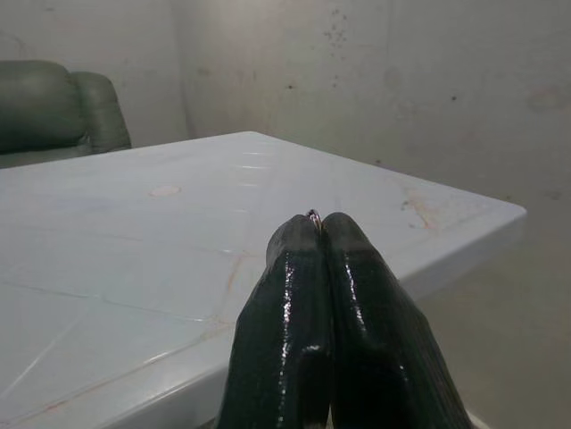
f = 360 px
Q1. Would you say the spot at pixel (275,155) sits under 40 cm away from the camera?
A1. no

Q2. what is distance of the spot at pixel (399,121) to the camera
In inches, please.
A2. It's about 34.9 in away.

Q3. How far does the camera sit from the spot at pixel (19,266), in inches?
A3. Depth: 14.8 in.

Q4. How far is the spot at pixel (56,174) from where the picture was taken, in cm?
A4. Close to 84.9 cm.

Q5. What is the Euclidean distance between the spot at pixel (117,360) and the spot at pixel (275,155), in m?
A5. About 0.610 m, straight-line.

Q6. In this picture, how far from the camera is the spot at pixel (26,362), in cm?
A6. Close to 24.9 cm.

